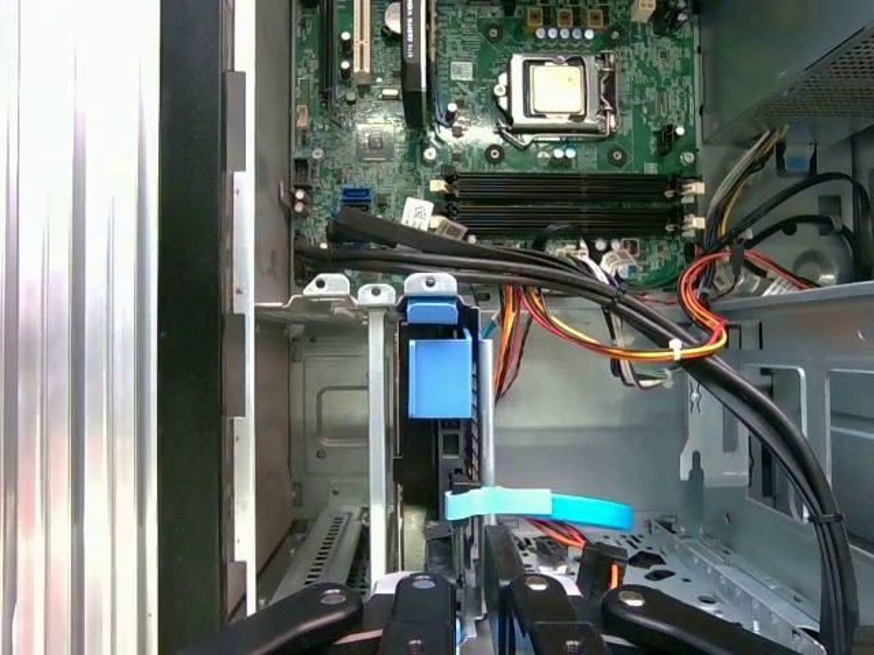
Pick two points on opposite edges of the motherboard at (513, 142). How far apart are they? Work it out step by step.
Real span ~ 24.5 cm
Endpoints: (292, 142), (695, 142)
Span in the image = 695 - 292 = 403 px
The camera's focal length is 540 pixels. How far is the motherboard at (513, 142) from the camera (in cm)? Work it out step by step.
Depth = focal length * real span / span in the image = 540 * 24.5 / 403 = 32.8 cm
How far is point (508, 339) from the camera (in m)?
0.264
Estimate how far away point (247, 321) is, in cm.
16.7
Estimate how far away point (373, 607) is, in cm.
10.6
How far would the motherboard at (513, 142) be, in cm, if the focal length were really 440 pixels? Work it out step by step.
Depth = focal length * real span / span in the image = 440 * 24.5 / 403 = 26.7 cm
